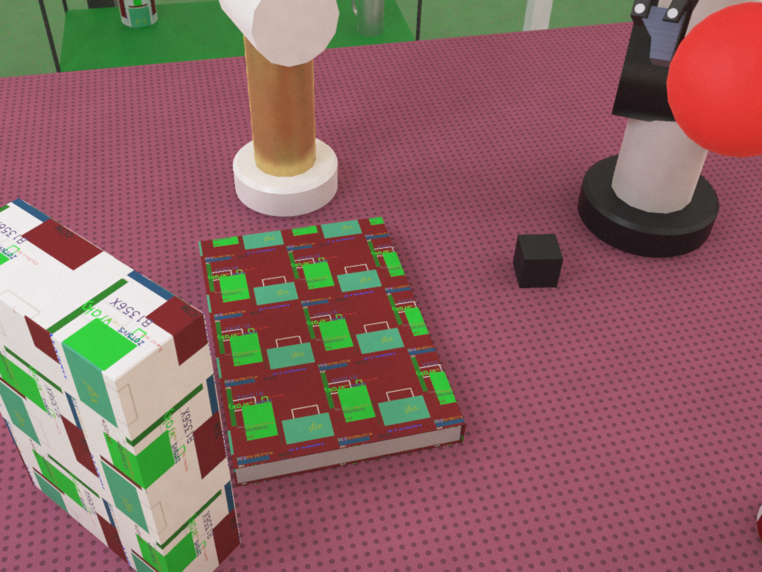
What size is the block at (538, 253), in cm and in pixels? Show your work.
Real span ≈ 4.8 cm
Edges: (538, 234), (538, 287)
Apparent span = 287 - 234 = 53 px
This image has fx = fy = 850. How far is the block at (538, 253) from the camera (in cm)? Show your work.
Distance from the camera = focal length · real span / apparent span = 850 · 4.8 / 53 = 77.0 cm
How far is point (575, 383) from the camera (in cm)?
68.6
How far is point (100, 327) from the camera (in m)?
0.41
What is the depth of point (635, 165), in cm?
77.6
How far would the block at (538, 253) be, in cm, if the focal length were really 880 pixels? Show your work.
Distance from the camera = focal length · real span / apparent span = 880 · 4.8 / 53 = 79.7 cm
